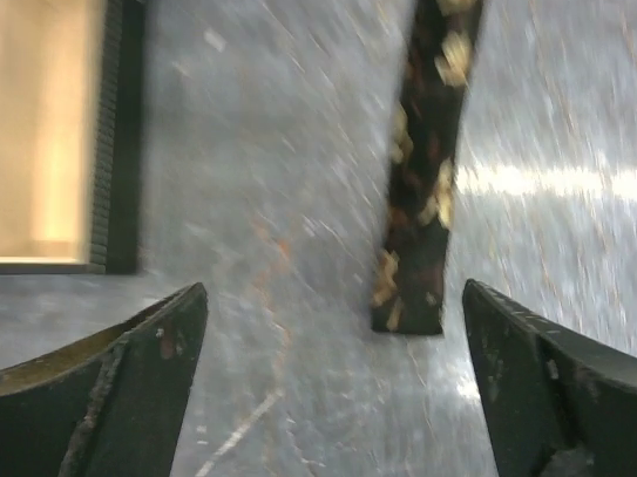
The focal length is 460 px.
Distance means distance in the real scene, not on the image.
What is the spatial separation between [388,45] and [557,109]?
10.3 centimetres

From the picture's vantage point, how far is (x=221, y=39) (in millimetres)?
282

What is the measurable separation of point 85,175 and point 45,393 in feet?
0.607

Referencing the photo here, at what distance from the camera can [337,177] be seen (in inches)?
10.40

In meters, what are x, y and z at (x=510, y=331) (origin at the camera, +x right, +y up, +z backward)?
(0.045, -0.022, -0.106)

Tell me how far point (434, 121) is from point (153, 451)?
0.202 meters

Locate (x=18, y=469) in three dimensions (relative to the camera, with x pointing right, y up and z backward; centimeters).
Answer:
(-4.1, -3.2, -6.5)

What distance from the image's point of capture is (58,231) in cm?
27.8

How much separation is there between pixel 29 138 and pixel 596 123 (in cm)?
32.6

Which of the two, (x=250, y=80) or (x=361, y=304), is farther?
(x=250, y=80)

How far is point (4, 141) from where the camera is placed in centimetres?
26.2

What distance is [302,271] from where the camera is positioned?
26.2 cm

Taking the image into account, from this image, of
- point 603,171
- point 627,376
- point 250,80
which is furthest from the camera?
point 250,80

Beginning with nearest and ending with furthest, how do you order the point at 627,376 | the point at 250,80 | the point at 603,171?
the point at 627,376, the point at 603,171, the point at 250,80

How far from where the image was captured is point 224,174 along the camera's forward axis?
274 millimetres

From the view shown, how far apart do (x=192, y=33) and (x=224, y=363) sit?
0.200 m

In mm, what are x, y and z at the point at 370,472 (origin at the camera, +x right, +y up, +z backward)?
(28, -127, -246)

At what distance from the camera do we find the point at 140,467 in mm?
102

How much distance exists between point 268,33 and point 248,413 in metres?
0.223

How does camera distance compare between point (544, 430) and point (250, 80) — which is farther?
point (250, 80)

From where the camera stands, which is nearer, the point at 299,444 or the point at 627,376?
the point at 627,376

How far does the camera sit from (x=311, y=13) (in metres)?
0.276

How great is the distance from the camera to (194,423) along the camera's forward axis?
0.262 metres
